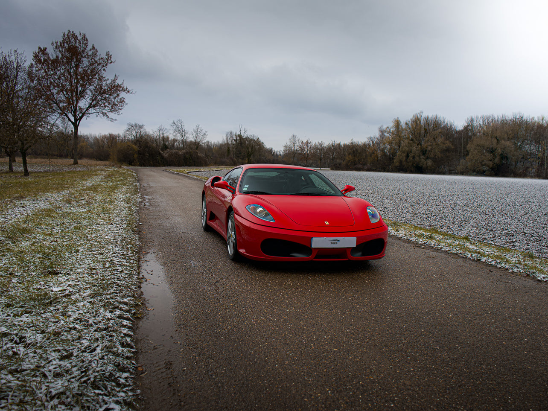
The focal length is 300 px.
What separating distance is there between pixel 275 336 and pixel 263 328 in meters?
0.14

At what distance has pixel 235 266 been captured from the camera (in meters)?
3.79

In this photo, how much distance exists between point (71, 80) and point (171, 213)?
2675 centimetres

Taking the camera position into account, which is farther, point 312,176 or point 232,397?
point 312,176

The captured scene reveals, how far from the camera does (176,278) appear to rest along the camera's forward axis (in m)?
3.39

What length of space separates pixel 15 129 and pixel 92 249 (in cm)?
1485

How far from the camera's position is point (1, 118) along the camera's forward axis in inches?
459

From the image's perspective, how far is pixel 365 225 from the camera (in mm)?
3640

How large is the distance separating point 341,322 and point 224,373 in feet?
3.64

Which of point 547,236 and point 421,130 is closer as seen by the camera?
point 547,236

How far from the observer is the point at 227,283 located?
10.8ft

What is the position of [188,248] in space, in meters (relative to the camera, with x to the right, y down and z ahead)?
(-1.30, 0.66, 4.53)

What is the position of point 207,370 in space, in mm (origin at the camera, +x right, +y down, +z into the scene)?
(-422, 1047, 1886)

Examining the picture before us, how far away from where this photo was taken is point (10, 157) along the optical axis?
18.3m

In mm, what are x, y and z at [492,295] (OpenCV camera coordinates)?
(2312, 955, 3180)

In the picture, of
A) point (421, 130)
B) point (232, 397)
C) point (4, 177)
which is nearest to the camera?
point (232, 397)

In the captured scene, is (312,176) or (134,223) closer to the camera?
(312,176)

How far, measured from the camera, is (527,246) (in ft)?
17.9

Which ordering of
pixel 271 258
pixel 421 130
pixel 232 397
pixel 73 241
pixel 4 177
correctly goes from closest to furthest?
1. pixel 232 397
2. pixel 271 258
3. pixel 73 241
4. pixel 4 177
5. pixel 421 130

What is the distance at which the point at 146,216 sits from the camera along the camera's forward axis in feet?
22.7

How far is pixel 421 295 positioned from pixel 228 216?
2582 mm

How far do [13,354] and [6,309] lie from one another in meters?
0.76

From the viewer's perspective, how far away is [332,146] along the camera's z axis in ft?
242
